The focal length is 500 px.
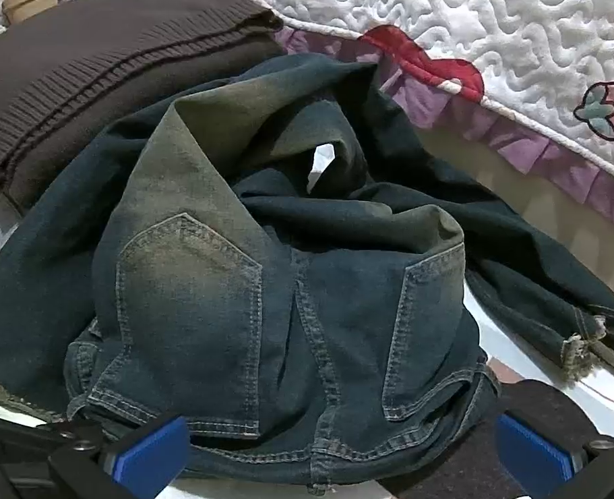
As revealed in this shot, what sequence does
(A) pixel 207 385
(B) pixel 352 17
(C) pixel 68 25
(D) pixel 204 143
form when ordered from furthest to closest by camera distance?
(B) pixel 352 17, (C) pixel 68 25, (D) pixel 204 143, (A) pixel 207 385

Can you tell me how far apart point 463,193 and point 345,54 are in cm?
22.6

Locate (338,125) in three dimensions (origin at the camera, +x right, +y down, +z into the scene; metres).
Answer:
(0.026, -0.107, 0.421)

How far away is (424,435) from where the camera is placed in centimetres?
31.0

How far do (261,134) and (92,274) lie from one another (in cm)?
17.8

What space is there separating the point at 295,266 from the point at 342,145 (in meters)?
0.11

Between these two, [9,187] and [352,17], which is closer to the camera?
[9,187]

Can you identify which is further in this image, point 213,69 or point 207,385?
point 213,69

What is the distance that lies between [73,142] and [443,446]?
0.39 metres

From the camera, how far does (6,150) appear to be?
36.6 centimetres

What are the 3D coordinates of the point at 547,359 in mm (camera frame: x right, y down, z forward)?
(228, 101, 430)

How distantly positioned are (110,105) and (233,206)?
16.9 centimetres

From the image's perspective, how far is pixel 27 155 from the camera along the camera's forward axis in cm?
37.6

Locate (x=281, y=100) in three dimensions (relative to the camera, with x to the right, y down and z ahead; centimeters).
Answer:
(-2.2, -12.2, 39.9)

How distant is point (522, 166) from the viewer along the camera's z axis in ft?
1.63

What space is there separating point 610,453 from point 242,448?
0.992ft

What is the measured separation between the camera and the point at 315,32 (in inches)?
22.73

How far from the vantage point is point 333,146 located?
1.377 feet

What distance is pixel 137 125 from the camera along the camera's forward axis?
0.41m

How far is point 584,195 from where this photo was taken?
0.47 metres

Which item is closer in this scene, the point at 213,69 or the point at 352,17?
the point at 213,69

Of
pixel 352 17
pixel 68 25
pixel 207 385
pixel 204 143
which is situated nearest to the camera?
pixel 207 385

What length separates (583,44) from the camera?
0.40 meters
